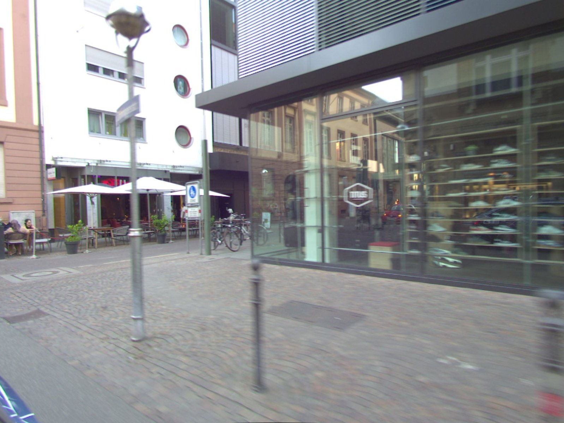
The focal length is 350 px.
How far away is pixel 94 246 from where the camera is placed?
1478cm

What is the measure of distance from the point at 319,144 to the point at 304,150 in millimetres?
464

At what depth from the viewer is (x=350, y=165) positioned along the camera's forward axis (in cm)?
709

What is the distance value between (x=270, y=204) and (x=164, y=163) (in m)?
6.87

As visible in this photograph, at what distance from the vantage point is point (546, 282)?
16.9 feet

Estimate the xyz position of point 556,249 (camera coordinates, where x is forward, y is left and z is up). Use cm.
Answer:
(620, -479, -64)

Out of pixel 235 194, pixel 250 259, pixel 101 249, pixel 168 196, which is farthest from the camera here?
pixel 235 194

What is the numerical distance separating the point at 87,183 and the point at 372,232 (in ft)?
46.7

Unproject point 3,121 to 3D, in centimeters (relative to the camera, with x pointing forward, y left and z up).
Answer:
(1382, 1106, 346)

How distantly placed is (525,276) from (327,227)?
3527 mm

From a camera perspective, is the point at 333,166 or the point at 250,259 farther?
the point at 250,259

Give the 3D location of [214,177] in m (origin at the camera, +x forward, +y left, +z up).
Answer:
(21.96, 4.20, 2.06)

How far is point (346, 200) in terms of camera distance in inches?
342

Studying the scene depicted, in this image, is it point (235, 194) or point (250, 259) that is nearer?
point (250, 259)

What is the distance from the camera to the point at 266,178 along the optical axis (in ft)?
73.0

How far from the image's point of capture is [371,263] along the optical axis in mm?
7257

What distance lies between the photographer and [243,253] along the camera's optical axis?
1056 cm

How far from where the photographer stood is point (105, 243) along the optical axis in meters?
15.8

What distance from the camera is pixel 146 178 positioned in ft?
61.0

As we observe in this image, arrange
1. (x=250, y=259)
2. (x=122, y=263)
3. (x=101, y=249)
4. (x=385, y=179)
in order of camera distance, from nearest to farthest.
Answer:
1. (x=250, y=259)
2. (x=122, y=263)
3. (x=385, y=179)
4. (x=101, y=249)

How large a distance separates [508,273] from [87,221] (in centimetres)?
1661

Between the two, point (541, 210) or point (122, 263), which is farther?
point (122, 263)

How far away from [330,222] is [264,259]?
6.10ft
